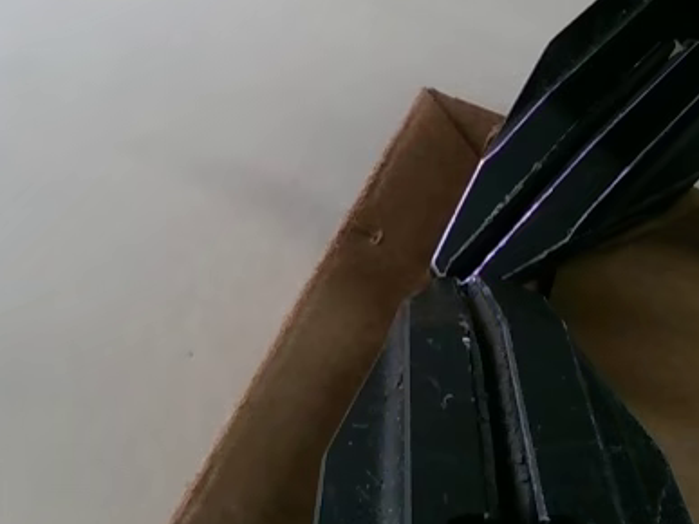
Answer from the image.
What's the depth to pixel <465, 329>, in centimeters? Format: JSON
Answer: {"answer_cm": 7.6}
How far is pixel <315, 329> from where the picture was taken, in centimeters? Format: JSON
Answer: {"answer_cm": 10.3}
I need the actual distance from pixel <315, 329> to pixel <369, 454>, not the on-screen one. Measure in centimeters. Format: JSON
Answer: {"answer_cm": 3.8}
In three-dimensional space, how far apart are pixel <636, 9> and pixel <465, 329>, in centimeters? Format: JSON
Answer: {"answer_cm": 6.9}
I'm wondering how far pixel <221, 187> is from pixel <333, 445>. Measure in centimeters. Format: JSON
Answer: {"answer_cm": 14.4}
For this image, determine the depth of pixel <369, 454>. Measure in centimeters. Format: JSON
Answer: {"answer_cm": 6.6}
At what distance from the camera does pixel <472, 300> appear, in centimeters? Format: JSON
Answer: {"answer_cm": 8.7}
How much distance separates the camera from pixel <221, 187>, in centimeters? Format: JSON
Answer: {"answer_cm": 20.2}
